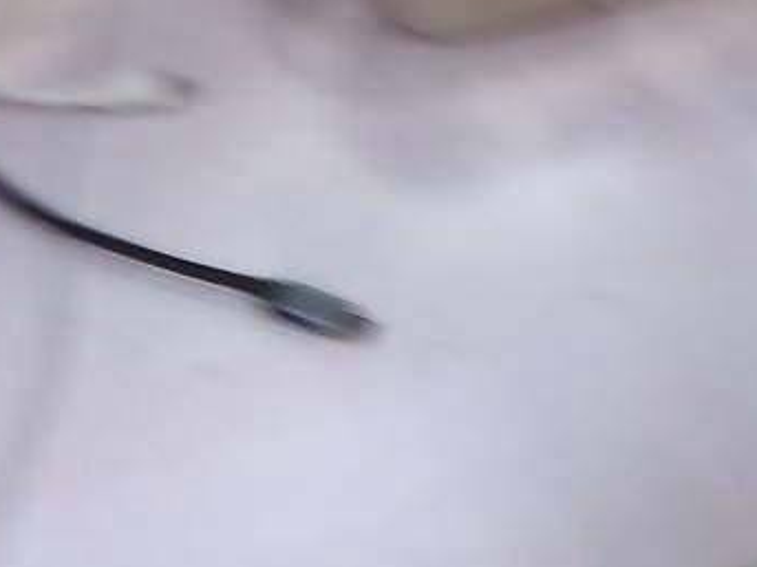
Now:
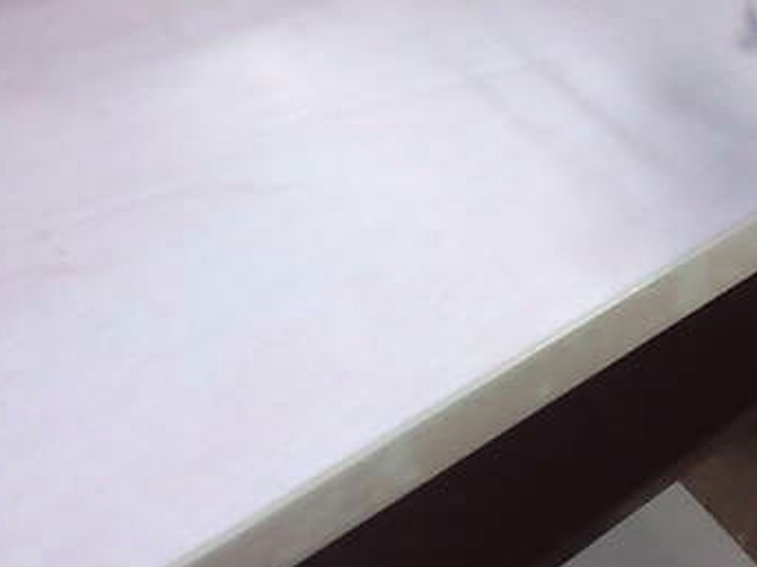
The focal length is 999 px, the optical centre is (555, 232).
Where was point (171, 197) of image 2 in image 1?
[538, 294]
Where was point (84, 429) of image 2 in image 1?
[470, 499]
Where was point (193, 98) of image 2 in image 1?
[555, 204]
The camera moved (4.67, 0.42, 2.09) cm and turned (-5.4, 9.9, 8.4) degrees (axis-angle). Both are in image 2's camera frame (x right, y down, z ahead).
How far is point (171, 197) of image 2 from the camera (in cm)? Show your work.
Match in image 1: (538, 294)
Lens distortion: small
With the camera's turn undone = (538, 294) rotated by (5.4, -9.9, -8.4) degrees = (366, 215)
Parallax in x = 366 - 171 = 195 px
Pixels from centre = 366 - 555 = -189 px
Depth = (focal length * move right - pixels from centre * move ahead) / parallax = (999 * 4.67 - (-189) * 2.09) / 195 = (4665.33 - (-395.01)) / 195 = 5060.34 / 195 = 26.0 cm
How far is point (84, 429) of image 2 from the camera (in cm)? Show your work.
Match in image 1: (470, 499)
Lens distortion: small
With the camera's turn undone = (470, 499) rotated by (5.4, -9.9, -8.4) degrees = (330, 428)
Parallax in x = 330 - 84 = 246 px
Pixels from centre = 330 - 555 = -225 px
Depth = (focal length * move right - pixels from centre * move ahead) / parallax = (999 * 4.67 - (-225) * 2.09) / 246 = (4665.33 - (-470.25)) / 246 = 5135.58 / 246 = 20.9 cm
